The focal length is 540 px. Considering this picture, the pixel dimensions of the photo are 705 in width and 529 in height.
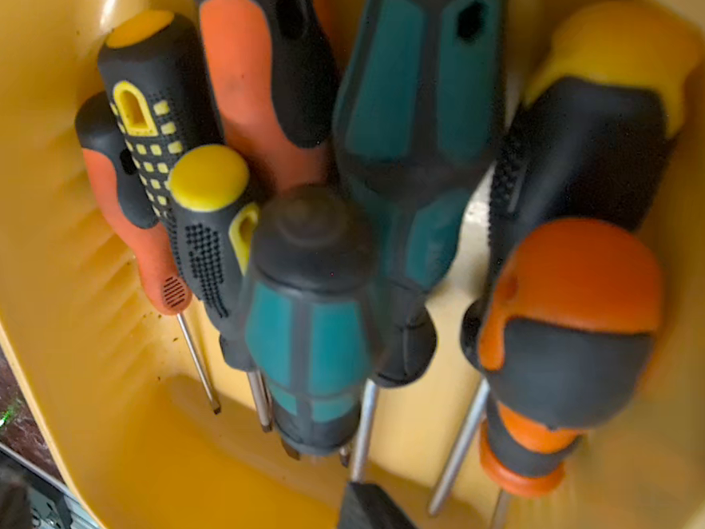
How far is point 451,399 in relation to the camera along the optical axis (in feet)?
0.649

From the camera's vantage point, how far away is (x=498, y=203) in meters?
0.120

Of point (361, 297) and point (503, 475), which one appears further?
point (503, 475)

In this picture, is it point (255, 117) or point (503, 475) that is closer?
point (255, 117)

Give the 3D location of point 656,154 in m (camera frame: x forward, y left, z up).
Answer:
(0.108, -0.048, 0.018)

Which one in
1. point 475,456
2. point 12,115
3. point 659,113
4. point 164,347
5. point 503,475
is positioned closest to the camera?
point 659,113

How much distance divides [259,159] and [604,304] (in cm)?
6.7

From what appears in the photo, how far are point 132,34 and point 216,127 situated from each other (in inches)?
1.20

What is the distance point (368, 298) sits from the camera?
0.343 feet

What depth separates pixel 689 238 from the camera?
10.7cm

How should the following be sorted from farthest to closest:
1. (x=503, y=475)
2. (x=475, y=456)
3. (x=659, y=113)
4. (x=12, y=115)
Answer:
(x=475, y=456), (x=503, y=475), (x=12, y=115), (x=659, y=113)

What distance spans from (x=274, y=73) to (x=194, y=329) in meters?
0.140

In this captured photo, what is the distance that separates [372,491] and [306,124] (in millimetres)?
67

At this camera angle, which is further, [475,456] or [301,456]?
[301,456]

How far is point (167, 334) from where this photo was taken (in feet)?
0.762

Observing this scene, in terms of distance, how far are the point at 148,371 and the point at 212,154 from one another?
0.150 meters

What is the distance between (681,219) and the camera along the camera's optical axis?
11.1 centimetres

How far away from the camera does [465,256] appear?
0.161m

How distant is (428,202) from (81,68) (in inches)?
4.07

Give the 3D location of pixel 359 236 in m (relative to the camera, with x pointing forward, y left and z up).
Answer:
(0.102, 0.000, 0.005)

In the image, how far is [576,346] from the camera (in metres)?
0.105

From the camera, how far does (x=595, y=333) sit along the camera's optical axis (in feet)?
0.338

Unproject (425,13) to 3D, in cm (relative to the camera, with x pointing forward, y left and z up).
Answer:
(9.5, -1.2, 3.9)
